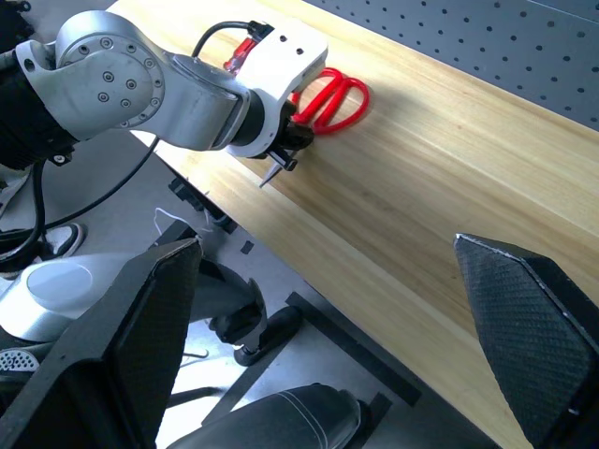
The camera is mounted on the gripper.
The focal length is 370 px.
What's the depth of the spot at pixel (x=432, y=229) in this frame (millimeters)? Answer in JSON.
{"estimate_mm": 347}
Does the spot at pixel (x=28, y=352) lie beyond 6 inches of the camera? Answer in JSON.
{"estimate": true}
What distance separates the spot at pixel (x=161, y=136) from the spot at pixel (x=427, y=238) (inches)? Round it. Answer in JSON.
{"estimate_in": 10}
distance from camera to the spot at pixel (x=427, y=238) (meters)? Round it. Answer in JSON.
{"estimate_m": 0.34}
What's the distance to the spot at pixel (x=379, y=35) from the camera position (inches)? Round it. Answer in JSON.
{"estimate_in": 18}
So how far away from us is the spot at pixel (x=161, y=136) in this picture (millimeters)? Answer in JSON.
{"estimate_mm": 265}
